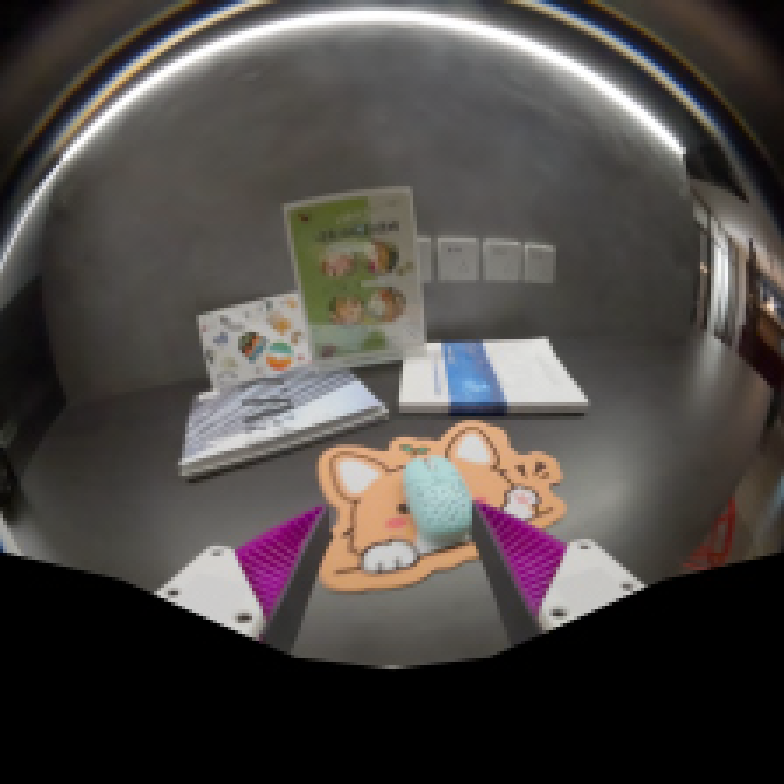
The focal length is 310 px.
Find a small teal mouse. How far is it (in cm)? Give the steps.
Position in the image: (439, 502)
Opposite edges: (411, 507), (466, 496)
Size in pixels = sqrt((466 - 411)^2 + (507 - 496)^2) = 56 px
Actual size: about 5.1 cm
Distance from the camera = focal length * actual size / size in pixels = 310 * 5.1 / 56 = 28.2 cm
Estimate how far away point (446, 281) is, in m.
0.594
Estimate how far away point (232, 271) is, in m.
0.510
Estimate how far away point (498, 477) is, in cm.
32.1
